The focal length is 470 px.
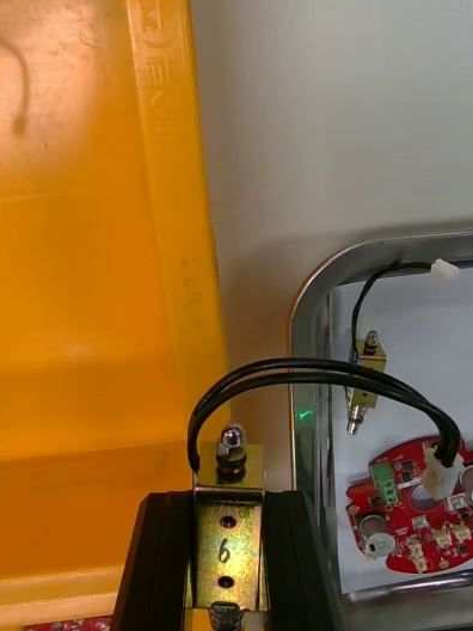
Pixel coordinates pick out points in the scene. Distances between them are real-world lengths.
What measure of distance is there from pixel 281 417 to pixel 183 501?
157mm

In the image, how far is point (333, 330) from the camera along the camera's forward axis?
8.97 inches

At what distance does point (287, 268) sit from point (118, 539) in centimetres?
13.9

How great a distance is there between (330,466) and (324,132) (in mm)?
175

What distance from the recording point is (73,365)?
227mm

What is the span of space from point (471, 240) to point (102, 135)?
152 mm

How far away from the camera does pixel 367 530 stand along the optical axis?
0.871ft

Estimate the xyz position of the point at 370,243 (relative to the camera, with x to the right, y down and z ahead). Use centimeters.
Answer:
(5.2, -2.8, 18.3)

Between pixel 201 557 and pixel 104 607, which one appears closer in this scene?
pixel 201 557

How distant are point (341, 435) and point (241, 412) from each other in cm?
5.6

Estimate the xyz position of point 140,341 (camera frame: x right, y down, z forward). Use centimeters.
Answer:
(-4.6, 1.2, 22.4)

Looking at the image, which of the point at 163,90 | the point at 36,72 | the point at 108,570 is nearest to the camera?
the point at 163,90

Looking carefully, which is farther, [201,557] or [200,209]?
[200,209]

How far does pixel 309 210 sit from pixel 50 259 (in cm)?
11.6

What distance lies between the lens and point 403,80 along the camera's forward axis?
0.185 m

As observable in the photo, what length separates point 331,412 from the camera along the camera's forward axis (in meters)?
0.249

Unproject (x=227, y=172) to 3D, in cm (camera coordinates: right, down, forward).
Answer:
(-0.4, -6.1, 19.6)

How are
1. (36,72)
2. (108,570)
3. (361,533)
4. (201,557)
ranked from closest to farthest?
1. (201,557)
2. (36,72)
3. (108,570)
4. (361,533)

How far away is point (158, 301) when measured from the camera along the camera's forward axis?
21.6 cm

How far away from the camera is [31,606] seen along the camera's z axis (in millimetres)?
199

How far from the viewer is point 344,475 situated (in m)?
0.269

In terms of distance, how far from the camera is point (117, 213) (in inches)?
7.76

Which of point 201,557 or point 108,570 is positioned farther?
point 108,570
